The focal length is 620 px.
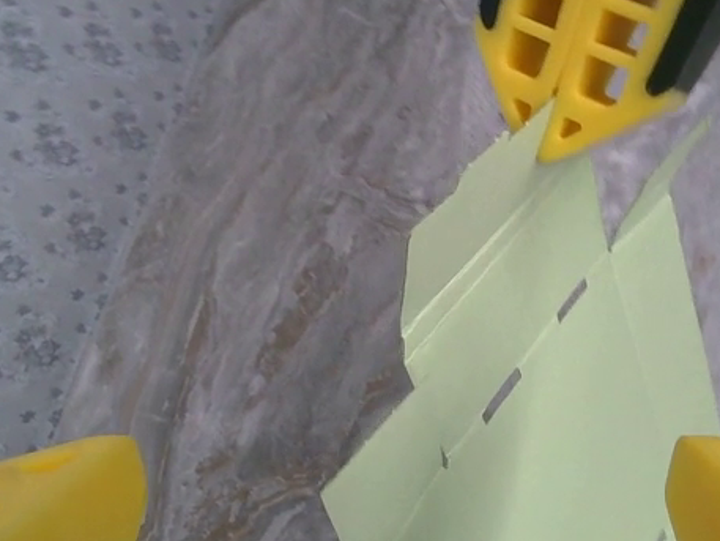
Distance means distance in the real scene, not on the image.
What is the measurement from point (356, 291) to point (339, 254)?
1.54 inches

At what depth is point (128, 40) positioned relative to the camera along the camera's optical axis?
64.2 cm

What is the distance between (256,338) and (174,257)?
135 millimetres

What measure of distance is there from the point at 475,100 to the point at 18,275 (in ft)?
1.409

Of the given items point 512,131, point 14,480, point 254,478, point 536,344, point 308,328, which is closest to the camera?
point 14,480

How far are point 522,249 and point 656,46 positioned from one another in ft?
0.224

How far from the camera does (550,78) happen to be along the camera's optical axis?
0.471ft

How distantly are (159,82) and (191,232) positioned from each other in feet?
0.646

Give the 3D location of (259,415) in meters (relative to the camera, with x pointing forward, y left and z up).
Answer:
(0.497, 0.079, -0.114)

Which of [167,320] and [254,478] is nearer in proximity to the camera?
[254,478]

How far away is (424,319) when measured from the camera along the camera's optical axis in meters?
0.151

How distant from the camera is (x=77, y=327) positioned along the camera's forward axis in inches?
24.23

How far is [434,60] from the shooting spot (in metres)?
0.565

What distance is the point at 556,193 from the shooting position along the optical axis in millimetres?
182

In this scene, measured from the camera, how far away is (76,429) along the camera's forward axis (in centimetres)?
56.9

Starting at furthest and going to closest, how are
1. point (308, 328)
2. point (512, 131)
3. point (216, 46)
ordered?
1. point (216, 46)
2. point (308, 328)
3. point (512, 131)

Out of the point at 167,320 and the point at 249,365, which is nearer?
the point at 249,365

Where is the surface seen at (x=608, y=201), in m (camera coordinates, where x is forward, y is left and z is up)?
(0.445, -0.184, 0.051)

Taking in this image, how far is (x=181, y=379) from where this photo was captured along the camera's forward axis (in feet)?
1.779

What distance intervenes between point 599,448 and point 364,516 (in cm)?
11.9

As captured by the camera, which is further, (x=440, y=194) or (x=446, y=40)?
(x=446, y=40)

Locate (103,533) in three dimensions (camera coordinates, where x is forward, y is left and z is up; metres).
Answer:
(0.087, 0.035, -0.035)

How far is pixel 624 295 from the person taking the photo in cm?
22.4
